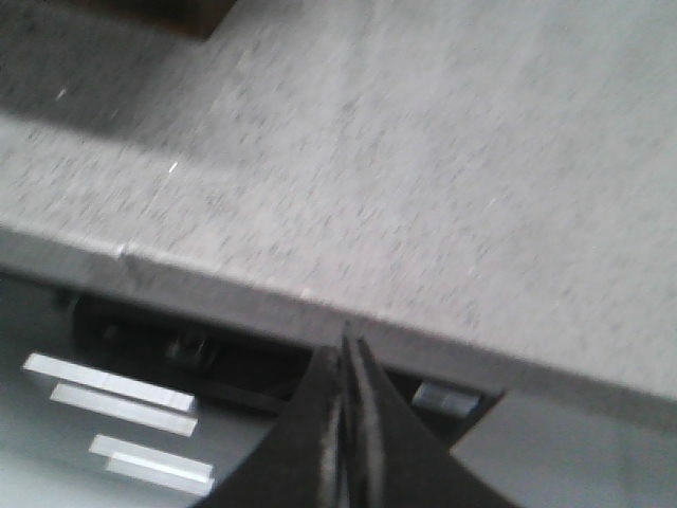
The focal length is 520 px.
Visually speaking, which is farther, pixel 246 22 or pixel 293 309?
pixel 246 22

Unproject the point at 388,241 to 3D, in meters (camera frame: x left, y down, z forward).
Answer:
(-0.029, 0.000, 0.286)

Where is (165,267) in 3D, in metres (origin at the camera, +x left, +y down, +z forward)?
(0.087, 0.013, 0.268)

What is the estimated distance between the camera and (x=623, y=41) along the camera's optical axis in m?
0.441

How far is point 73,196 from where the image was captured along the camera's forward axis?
0.281m

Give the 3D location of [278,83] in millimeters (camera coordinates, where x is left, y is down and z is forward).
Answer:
(39, -108, 356)

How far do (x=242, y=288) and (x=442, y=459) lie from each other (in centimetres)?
20.5

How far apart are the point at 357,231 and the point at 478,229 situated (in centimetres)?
7.1

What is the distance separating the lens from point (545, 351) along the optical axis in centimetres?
25.7

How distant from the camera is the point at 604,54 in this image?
42.7cm

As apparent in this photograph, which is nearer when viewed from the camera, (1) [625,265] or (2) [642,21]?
(1) [625,265]

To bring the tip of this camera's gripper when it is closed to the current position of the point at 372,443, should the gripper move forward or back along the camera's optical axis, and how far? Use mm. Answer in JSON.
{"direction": "back", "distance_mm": 42}

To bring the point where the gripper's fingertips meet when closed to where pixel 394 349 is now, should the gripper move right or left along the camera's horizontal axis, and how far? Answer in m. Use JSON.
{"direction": "right", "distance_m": 0.028}

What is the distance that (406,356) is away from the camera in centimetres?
27.4

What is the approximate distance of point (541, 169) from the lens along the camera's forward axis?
0.335m

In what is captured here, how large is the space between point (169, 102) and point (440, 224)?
186mm

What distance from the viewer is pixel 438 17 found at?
1.409ft

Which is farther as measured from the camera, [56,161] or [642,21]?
[642,21]

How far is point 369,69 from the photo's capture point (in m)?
0.378

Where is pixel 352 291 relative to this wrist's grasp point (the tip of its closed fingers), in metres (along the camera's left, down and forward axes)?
(-0.006, -0.007, 0.148)

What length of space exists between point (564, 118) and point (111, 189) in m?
0.302

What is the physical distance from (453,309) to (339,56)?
0.704 ft

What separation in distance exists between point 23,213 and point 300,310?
15.2 centimetres

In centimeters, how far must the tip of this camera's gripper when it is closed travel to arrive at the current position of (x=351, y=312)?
14.3

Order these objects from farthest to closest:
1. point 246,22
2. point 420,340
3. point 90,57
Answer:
point 246,22, point 90,57, point 420,340

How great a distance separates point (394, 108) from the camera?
1.164ft

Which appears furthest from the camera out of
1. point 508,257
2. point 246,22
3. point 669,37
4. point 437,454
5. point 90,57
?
point 669,37
